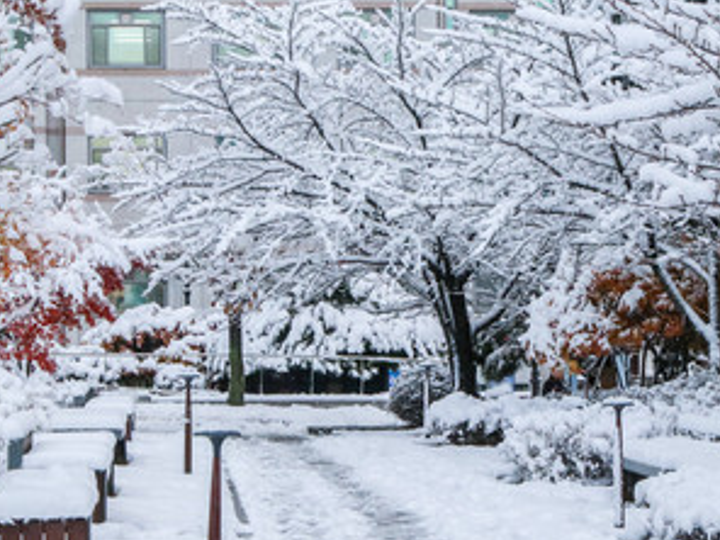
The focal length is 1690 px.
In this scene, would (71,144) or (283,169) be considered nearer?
(283,169)

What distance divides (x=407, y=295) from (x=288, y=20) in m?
11.1

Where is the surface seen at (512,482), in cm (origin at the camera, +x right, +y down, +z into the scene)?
(179, 250, 1988)

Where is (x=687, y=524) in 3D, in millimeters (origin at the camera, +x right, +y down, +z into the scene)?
(2585, 2009, 13313)

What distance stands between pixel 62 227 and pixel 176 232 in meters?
16.8

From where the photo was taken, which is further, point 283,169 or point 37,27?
point 283,169

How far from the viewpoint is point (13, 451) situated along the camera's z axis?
575 inches

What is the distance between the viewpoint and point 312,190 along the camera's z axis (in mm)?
27260

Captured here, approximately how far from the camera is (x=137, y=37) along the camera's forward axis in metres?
49.8

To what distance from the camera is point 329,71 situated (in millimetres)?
28305

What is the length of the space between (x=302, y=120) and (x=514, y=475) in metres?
9.25

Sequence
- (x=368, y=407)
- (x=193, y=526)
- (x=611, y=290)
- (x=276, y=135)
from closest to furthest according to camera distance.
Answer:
(x=193, y=526) → (x=611, y=290) → (x=276, y=135) → (x=368, y=407)

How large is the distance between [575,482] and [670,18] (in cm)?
1238

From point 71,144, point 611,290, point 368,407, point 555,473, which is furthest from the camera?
point 71,144

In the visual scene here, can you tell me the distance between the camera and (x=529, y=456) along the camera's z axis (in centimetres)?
1999

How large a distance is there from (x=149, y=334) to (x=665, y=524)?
33.0m

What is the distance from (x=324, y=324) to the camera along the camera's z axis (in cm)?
4444

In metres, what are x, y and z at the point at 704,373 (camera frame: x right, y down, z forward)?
(4.72, 1.42, 23.05)

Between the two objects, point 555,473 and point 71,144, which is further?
point 71,144

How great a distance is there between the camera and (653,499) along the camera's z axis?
46.2 ft

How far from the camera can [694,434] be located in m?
18.8

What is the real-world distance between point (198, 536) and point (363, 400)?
2619 cm

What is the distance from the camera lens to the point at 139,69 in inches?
1958
